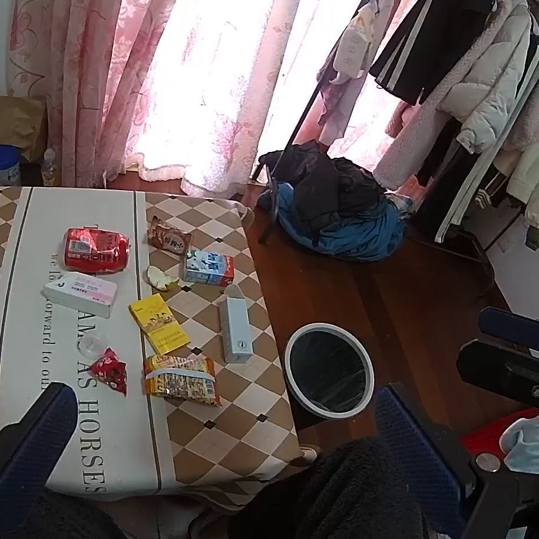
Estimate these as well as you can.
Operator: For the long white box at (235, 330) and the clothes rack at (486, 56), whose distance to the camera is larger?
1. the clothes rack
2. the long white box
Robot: 1
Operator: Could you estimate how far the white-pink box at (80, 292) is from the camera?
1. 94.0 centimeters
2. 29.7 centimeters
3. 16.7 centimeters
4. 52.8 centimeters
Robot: 4
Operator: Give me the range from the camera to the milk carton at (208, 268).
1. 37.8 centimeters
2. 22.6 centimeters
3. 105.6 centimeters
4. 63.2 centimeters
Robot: 4
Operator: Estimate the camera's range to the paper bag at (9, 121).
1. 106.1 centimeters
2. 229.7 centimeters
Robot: 1
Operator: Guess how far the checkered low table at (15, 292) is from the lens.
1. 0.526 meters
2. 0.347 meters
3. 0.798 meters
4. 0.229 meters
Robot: 1
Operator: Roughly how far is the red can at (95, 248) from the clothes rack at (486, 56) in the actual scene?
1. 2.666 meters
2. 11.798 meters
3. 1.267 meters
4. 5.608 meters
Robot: 3
